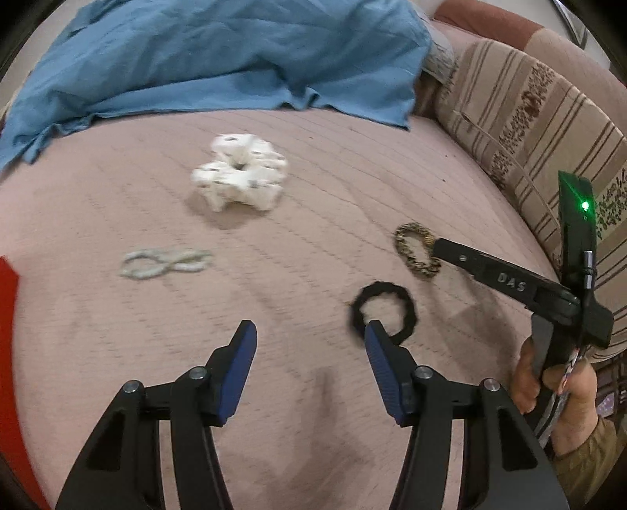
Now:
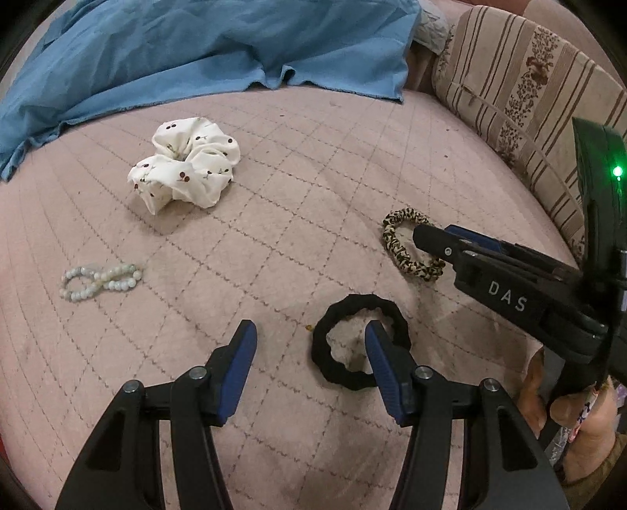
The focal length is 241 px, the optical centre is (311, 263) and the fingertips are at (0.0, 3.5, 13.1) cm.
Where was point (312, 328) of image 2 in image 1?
[348, 304]
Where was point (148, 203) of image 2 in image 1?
[214, 201]
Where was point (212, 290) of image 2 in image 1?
[273, 274]
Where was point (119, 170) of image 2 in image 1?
[171, 168]
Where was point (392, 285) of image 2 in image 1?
[403, 277]
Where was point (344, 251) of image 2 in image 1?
[368, 252]
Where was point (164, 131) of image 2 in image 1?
[224, 142]
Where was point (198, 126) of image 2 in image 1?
[252, 142]
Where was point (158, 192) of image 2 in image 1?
[228, 193]
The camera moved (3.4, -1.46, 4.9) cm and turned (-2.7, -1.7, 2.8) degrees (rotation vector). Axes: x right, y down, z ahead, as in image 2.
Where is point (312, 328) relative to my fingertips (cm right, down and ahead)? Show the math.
Match in image 1: (348, 304)
Lens distortion: small
With the camera's turn undone = (348, 304) rotated by (2.7, 1.7, -2.8) degrees = (357, 291)
Parallax in x = 357 − 312 = 45 px
Pixels from centre = 357 − 311 = 46 px
Depth = (focal length × move right − pixels from centre × move ahead) / parallax = (241 × 3.4 − 46 × 4.9) / 45 = (819.4 − 225.4) / 45 = 594 / 45 = 13.2 cm
Right of the camera ≈ 0.0 cm
Down from the camera ≈ 3.7 cm
From the fingertips = (right, down, depth) − fingertips = (0.0, 3.7, 13.2) − (0.0, 3.5, 13.1) = (0.0, 0.2, 0.1) cm
Is that point where the fingertips would close? yes
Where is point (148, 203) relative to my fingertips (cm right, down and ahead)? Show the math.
Match in image 1: (214, 201)
Lens distortion: too large to triangulate
Depth ≈ 13.6 cm
Right of the camera ≈ -11.4 cm
Down from the camera ≈ -4.2 cm
From the fingertips = (right, down, depth) − fingertips = (-11.4, -4.2, 13.6) − (0.0, 3.5, 13.1) = (-11.4, -7.7, 0.5) cm
Is that point where the fingertips would close? no
